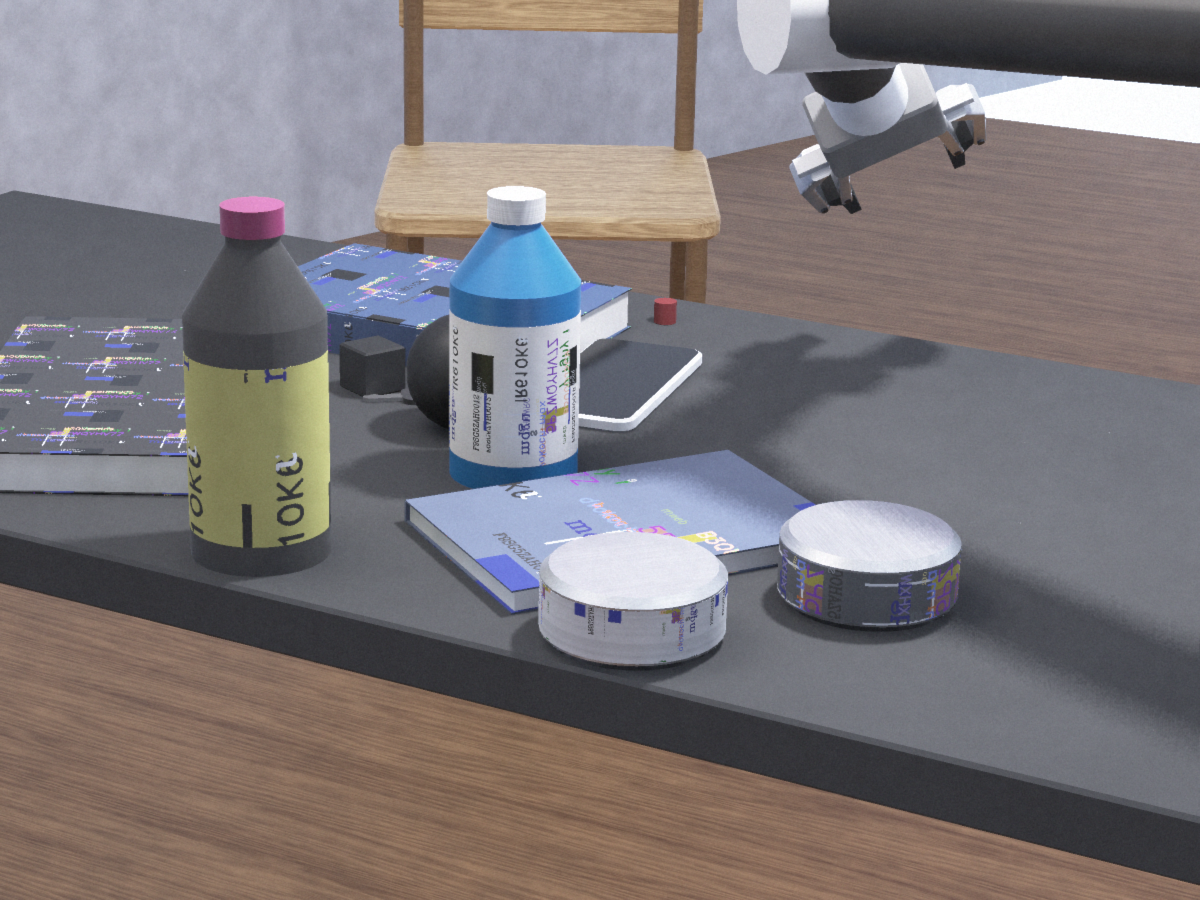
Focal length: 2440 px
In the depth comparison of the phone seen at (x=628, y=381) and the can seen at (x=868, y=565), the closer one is the can.
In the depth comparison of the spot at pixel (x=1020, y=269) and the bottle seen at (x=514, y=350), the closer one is the bottle seen at (x=514, y=350).
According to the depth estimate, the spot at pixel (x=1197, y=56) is 1.05 m from the camera.
